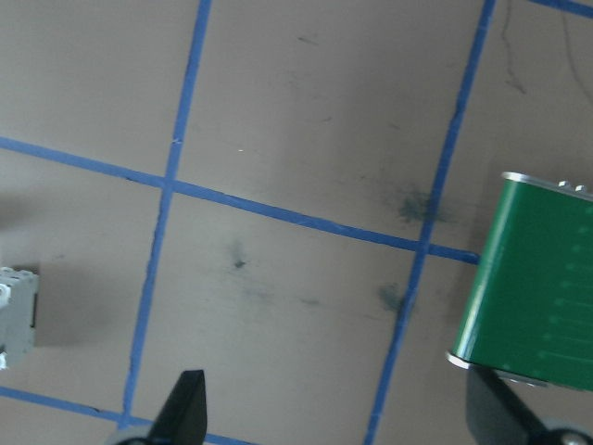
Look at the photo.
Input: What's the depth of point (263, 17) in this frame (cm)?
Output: 37.5 cm
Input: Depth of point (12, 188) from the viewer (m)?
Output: 0.392 m
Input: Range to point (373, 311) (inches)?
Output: 16.2 in
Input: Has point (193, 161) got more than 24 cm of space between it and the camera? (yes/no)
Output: yes
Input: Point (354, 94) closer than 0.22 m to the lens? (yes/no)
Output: no
